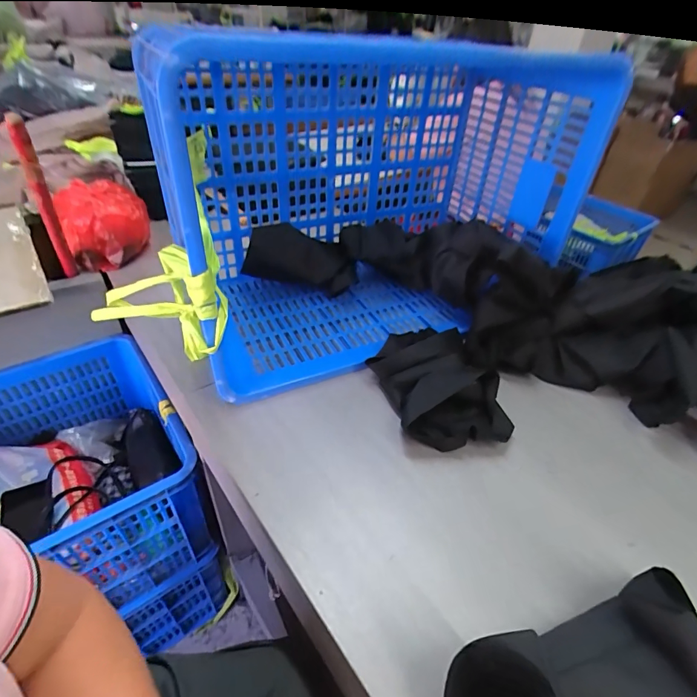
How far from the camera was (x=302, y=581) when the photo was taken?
1.342ft

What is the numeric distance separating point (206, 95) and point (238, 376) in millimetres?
412

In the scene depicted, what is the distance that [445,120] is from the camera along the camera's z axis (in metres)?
0.803

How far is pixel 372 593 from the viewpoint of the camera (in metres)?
0.408

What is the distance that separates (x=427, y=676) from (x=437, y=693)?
14 millimetres

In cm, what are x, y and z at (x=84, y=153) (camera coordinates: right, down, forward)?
(-68.6, -50.7, 105.9)

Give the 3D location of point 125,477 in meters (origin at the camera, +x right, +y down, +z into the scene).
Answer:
(-0.462, 0.268, 0.845)

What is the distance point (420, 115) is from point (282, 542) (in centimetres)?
75.7

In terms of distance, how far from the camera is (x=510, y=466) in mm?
530

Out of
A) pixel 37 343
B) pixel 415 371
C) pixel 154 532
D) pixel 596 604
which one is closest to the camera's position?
pixel 596 604

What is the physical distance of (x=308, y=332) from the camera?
69.6 cm

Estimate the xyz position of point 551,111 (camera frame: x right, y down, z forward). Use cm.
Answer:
(32.5, -38.1, 65.4)

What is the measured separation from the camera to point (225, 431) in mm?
554

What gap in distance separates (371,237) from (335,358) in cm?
25.7

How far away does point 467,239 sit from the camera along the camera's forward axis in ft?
2.353

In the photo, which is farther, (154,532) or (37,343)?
(37,343)

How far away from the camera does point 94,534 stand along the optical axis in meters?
0.592

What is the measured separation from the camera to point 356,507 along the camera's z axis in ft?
1.553

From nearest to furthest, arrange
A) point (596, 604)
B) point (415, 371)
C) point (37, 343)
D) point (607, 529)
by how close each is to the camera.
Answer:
point (596, 604) < point (607, 529) < point (415, 371) < point (37, 343)

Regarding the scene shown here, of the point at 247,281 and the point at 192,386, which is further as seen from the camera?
the point at 247,281

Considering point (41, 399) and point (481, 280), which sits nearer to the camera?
point (481, 280)

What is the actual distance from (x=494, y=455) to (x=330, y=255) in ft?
1.445

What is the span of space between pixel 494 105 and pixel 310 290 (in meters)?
0.467
